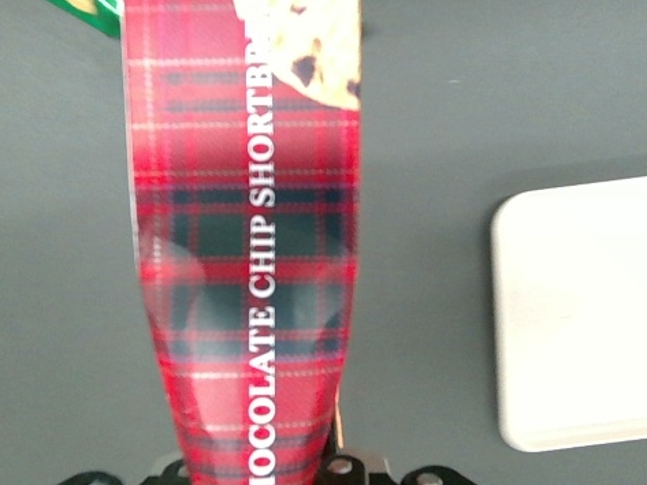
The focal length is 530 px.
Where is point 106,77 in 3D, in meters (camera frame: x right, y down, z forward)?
(-0.187, -0.142, 0.451)

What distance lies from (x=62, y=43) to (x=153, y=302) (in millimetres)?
438

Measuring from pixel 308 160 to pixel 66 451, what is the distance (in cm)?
55.4

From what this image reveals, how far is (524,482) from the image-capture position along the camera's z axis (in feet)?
1.81

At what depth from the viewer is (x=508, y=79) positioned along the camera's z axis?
0.46 metres

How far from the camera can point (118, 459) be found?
53.0 cm

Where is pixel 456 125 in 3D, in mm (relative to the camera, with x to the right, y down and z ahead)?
(117, -103, 471)

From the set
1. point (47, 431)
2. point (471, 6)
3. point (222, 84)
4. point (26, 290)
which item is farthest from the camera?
point (47, 431)

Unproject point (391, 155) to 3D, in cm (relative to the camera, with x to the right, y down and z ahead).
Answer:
(6.1, -7.8, 47.4)

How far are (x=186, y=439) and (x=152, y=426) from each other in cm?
47.5

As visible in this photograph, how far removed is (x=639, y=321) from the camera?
0.51 m

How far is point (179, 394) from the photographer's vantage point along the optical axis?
96 mm

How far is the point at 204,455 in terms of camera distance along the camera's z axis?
96mm

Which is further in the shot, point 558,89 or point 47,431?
point 47,431

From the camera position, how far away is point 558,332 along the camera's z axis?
0.51 m

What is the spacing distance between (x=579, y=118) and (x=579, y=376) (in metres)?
0.25

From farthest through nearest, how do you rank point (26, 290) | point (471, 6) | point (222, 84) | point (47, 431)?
point (47, 431) → point (26, 290) → point (471, 6) → point (222, 84)

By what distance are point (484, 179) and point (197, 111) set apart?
429 millimetres

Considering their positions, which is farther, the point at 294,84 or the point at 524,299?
the point at 524,299

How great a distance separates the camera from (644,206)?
49.2cm

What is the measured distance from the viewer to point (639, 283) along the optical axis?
0.51m

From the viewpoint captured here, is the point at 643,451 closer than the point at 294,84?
No

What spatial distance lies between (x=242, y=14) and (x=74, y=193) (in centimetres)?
44.0
